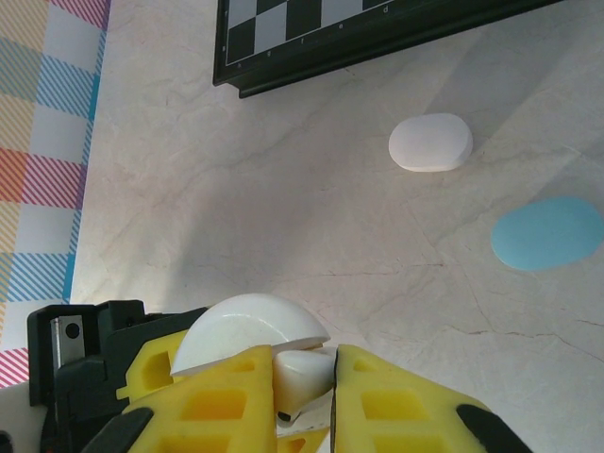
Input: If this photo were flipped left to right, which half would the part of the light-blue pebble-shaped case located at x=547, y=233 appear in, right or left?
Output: Left.
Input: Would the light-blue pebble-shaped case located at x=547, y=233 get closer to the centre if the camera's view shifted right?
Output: Yes.
